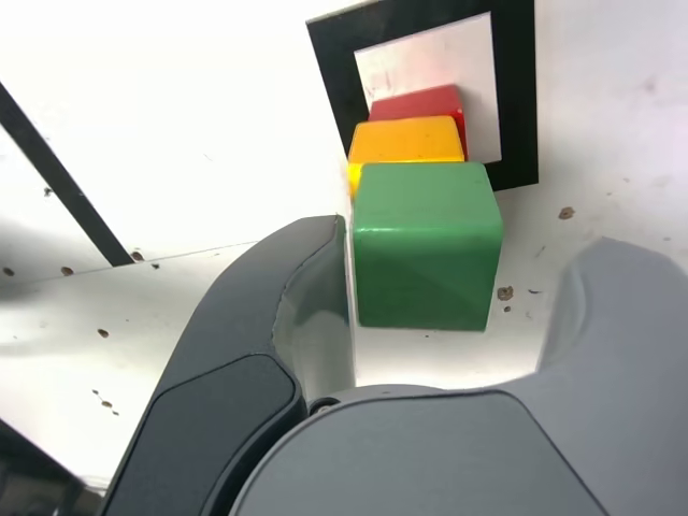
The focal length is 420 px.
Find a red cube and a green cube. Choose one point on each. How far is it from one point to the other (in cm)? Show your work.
Red cube: pixel (438, 101), depth ≈ 18.4 cm
Green cube: pixel (428, 231), depth ≈ 9.9 cm
Gap in the image plane ≈ 6.7 cm
Depth gap = 18.4 − 9.9 = 8.5 cm
Total distance = √(gap in the image plane² + depth gap²) = √(6.7² + 8.5²) = 10.8 cm
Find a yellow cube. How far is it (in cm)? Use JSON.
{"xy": [428, 139], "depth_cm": 14.9}
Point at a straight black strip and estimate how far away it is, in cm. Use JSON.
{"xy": [82, 206], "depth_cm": 27.1}
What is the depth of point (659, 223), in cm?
22.8
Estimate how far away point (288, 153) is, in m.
0.230
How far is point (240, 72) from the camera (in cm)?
20.7
